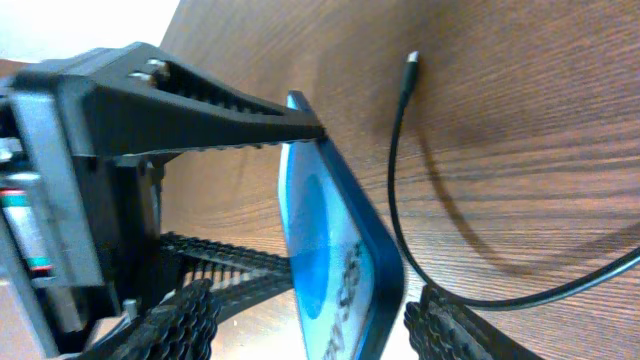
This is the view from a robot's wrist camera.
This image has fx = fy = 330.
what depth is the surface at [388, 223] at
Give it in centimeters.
21.8 centimeters.
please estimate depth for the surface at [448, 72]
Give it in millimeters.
181 millimeters.
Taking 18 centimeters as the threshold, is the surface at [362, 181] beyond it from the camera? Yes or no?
Yes.
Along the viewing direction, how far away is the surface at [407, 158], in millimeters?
205 millimeters.
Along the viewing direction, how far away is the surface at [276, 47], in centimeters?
32.9 centimeters.
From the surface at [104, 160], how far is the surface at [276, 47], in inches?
10.1 inches.
